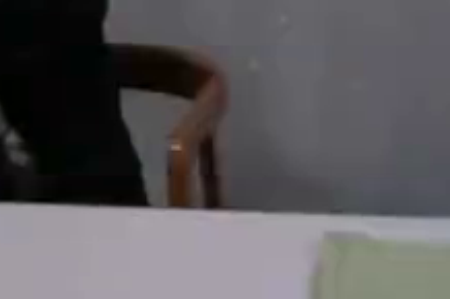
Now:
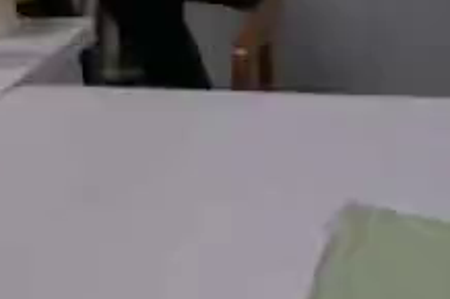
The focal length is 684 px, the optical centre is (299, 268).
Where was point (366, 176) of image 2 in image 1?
out of view
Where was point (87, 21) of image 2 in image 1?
out of view
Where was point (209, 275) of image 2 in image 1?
out of view
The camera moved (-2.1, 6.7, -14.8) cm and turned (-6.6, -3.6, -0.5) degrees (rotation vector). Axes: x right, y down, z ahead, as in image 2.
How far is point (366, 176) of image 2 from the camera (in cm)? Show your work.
In image 1: out of view, so can't triangulate
Estimated depth ≈ 53.1 cm
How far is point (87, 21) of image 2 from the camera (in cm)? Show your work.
In image 1: out of view, so can't triangulate
Estimated depth ≈ 94.2 cm
